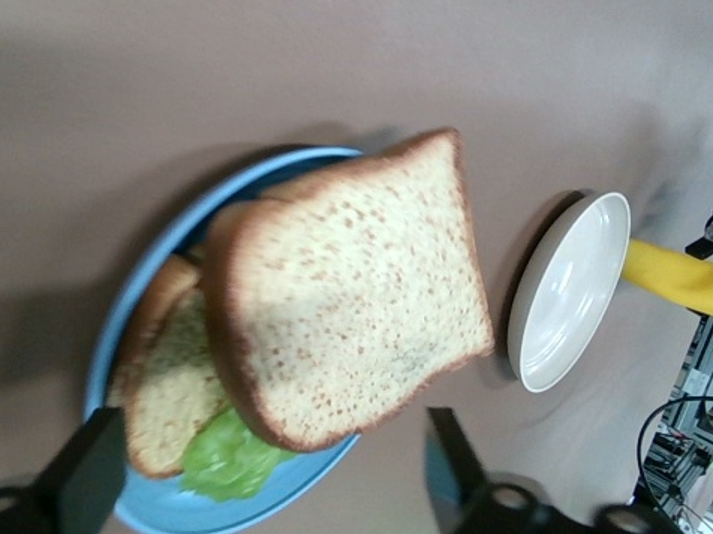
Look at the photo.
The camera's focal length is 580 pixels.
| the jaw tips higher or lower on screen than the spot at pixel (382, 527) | higher |
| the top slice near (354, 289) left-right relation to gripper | right |
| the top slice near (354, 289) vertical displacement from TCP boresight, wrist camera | up 24 mm |
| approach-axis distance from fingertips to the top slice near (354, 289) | 65 mm |
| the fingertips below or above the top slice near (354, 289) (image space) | below |
